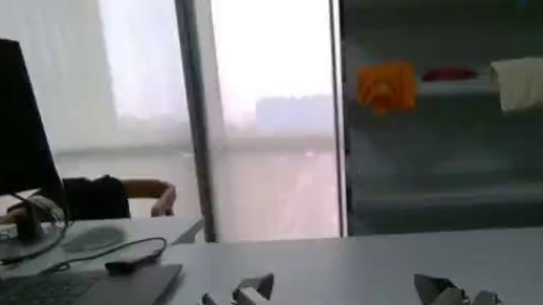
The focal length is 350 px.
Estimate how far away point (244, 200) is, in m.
1.783
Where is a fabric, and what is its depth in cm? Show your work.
Position in the image: (526, 77)
Edges: (524, 58), (530, 108)
Span in pixels = √((530 - 524)² + (108 - 58)²) = 50 px
True span ≈ 15.6 cm
Distance = focal length · true span / span in pixels = 350 · 15.6 / 50 = 109.2 cm
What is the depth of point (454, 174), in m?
1.429
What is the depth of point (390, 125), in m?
1.462
